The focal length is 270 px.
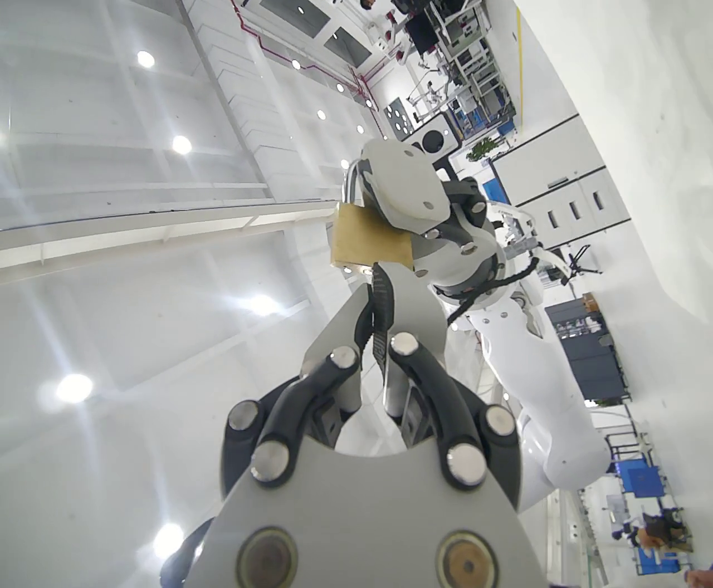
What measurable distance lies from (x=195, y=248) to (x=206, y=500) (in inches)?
90.63

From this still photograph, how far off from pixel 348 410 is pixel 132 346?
9.137 feet

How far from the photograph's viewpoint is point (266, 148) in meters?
3.716

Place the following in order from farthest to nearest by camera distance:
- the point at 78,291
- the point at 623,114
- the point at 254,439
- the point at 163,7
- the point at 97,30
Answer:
the point at 163,7, the point at 97,30, the point at 78,291, the point at 623,114, the point at 254,439

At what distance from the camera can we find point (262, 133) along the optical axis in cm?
374.0

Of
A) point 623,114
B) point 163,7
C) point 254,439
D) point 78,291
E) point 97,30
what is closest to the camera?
point 254,439

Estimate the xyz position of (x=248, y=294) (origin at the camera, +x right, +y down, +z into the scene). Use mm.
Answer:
(-1273, 160, 2974)

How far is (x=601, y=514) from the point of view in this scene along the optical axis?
136.52 inches

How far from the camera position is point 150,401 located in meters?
2.051

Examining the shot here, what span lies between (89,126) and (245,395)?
2978 millimetres

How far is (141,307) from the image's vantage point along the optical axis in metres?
2.191

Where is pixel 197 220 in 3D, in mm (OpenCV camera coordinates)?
(-1549, -565, 2452)

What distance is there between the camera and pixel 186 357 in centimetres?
234.4

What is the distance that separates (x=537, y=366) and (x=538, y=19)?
0.503 metres

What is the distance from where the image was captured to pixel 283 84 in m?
4.462

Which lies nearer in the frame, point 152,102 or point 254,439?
point 254,439

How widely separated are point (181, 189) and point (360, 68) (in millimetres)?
5440

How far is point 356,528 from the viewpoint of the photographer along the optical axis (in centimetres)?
4.6

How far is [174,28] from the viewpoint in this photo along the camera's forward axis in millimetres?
3237

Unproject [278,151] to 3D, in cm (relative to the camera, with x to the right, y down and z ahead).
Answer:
(-121.8, -190.4, 387.8)

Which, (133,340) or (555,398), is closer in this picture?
(555,398)

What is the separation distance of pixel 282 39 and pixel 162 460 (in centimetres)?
642.4

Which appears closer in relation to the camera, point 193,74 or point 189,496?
point 189,496
